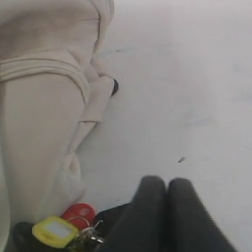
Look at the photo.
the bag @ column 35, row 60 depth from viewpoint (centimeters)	27.5
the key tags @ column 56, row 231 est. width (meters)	0.022
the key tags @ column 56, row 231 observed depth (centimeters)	26.8
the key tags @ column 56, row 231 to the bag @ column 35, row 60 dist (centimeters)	10.6
